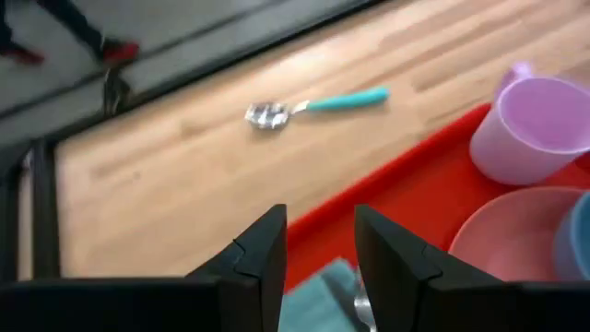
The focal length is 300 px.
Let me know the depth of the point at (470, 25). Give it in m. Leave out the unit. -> 0.444
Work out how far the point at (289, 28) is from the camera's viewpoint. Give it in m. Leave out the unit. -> 0.473
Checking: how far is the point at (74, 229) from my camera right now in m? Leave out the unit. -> 0.380
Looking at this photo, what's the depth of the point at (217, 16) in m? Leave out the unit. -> 1.827
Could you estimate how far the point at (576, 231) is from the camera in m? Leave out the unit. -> 0.236
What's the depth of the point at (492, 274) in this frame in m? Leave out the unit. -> 0.294
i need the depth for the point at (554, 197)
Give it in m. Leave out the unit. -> 0.304
